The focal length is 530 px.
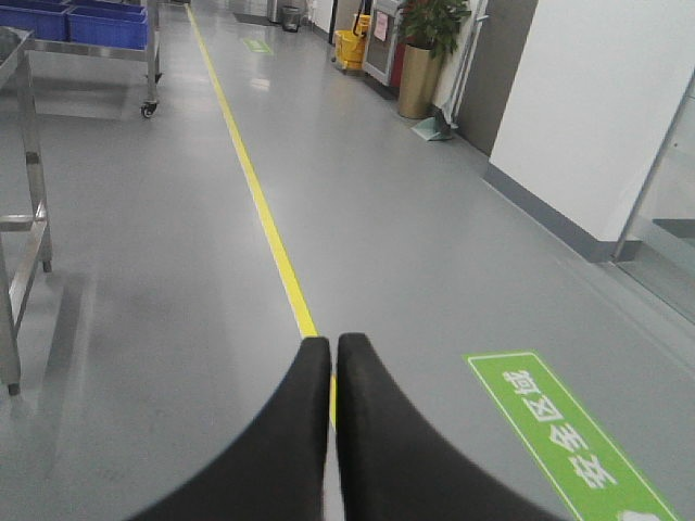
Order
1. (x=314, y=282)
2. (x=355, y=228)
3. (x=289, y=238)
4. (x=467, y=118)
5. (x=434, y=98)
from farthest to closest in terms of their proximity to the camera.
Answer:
(x=434, y=98), (x=467, y=118), (x=355, y=228), (x=289, y=238), (x=314, y=282)

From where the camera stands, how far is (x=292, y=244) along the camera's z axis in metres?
2.172

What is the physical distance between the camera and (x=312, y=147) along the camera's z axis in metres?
3.253

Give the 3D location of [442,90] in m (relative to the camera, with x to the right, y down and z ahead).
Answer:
(0.804, -1.102, 4.064)

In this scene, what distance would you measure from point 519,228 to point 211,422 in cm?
183.1

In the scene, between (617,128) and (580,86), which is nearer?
(617,128)

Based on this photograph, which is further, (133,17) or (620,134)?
(133,17)

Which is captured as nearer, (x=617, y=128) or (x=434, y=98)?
(x=617, y=128)

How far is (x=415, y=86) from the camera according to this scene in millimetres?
4077

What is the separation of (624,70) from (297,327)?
166.9 cm

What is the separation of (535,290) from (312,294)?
87.8 centimetres

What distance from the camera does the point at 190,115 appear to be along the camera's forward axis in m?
3.407

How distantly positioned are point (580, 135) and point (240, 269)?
1629 millimetres

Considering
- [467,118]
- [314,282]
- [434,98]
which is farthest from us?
[434,98]

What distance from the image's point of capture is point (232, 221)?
2.264 metres

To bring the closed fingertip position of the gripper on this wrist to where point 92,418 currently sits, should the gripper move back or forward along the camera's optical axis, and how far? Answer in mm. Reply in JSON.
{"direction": "forward", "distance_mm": 1173}

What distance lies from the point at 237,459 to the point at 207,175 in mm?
2673

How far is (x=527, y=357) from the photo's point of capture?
168.3cm

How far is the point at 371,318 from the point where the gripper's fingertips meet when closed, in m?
1.716

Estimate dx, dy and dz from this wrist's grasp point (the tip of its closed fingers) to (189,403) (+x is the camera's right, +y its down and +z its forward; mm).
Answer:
(-373, 396, 1258)

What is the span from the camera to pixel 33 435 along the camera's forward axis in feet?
4.033

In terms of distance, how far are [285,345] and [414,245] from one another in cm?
90.7

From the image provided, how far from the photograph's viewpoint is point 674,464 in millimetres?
1385

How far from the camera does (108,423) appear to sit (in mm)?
1287

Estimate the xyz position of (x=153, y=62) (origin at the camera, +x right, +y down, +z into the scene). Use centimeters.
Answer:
(-106.1, -101.7, 315.3)

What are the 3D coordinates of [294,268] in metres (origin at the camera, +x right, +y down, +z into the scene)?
(-0.154, 0.120, 2.014)

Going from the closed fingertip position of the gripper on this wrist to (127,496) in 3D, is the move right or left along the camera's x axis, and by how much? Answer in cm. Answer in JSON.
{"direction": "left", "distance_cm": 43.5}
